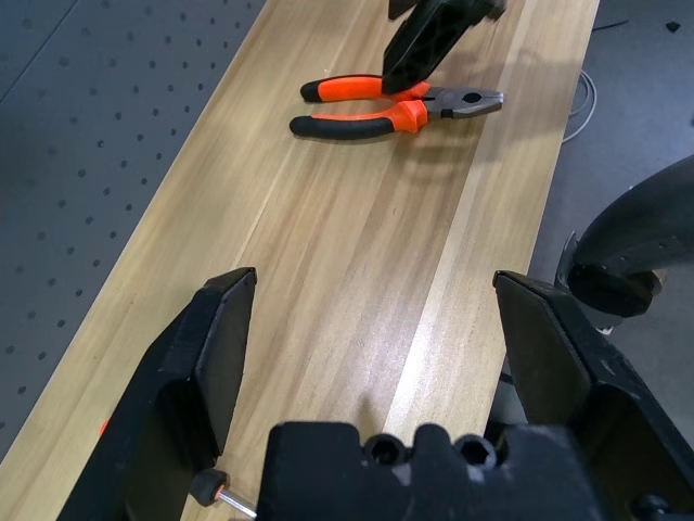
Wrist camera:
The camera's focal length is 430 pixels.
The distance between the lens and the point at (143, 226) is 13.4 in.
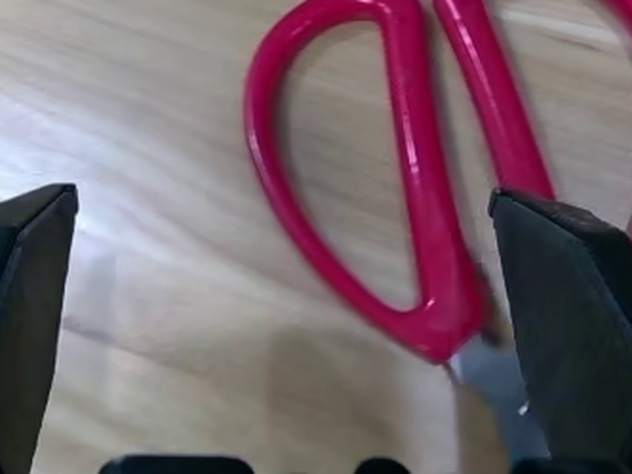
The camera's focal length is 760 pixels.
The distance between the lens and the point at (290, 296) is 6.1 in.
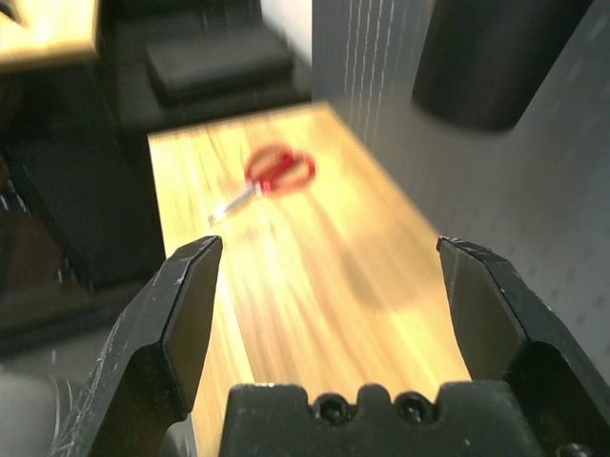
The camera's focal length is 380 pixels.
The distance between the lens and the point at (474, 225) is 14.2 in.
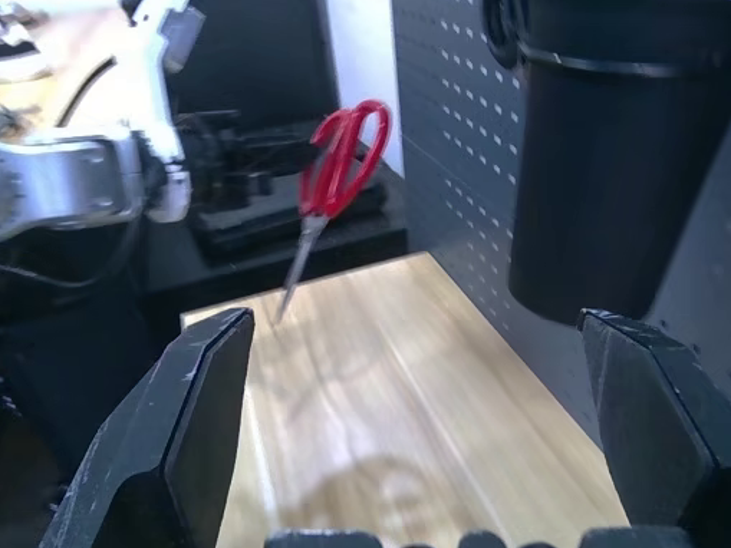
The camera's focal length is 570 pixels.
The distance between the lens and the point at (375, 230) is 38.7 in.
